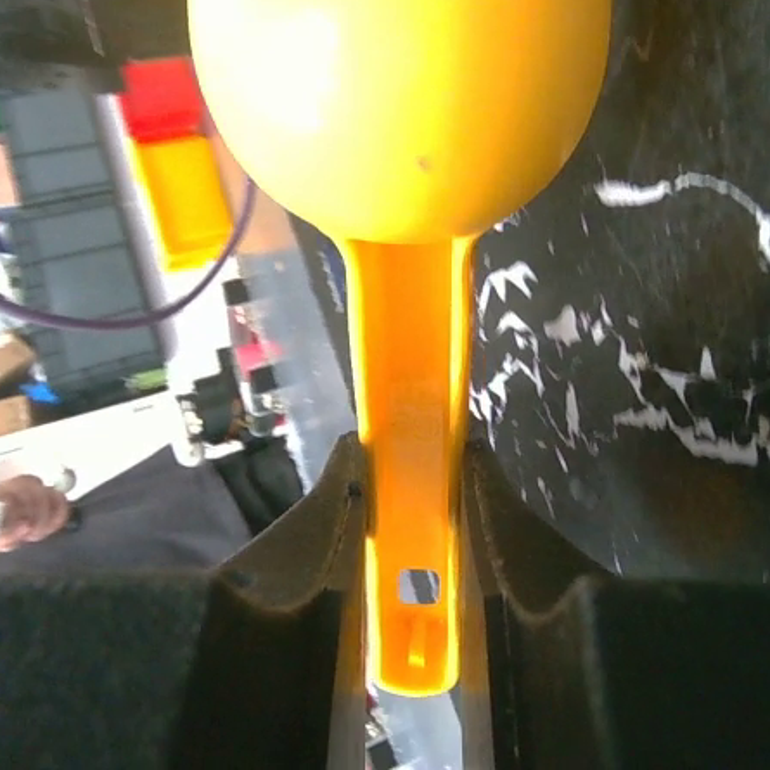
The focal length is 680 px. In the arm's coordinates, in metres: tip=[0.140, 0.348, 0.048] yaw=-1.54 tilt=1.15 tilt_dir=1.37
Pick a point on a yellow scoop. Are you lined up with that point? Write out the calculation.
Yellow scoop: at (402, 87)
Going straight down, the gripper lands at: (556, 408)
Gap right in the image: about 0.025 m, ignoring height (the point only appears left of the landing spot because of the viewpoint)
Gap up in the image: about 0.084 m
Image right, in the arm's axes = (cos(yaw), sin(yaw)) = (cos(-1.54), sin(-1.54)) = (0.031, -1.000)
Image up, in the arm's axes = (-sin(yaw), cos(yaw)) = (1.000, 0.031)
Move = gap right * image right + gap up * image up = 0.025 * (0.031, -1.000) + 0.084 * (1.000, 0.031) = (0.085, -0.022) m
New position = tip + move = (0.140, 0.348) + (0.085, -0.022) = (0.225, 0.326) m
Distance to move = sqrt(0.085^2 + (-0.022)^2) = 0.088 m
Lined up (within 0.02 m)? 0.088 >= 0.02, so no
